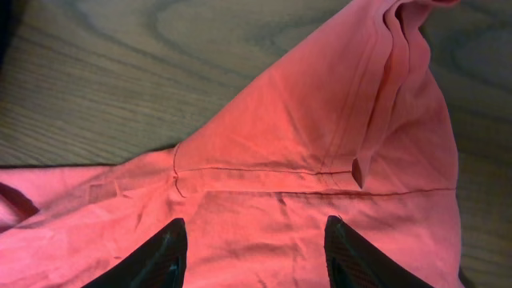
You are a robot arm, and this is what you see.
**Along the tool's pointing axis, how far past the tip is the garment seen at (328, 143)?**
90 millimetres

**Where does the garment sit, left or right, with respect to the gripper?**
right

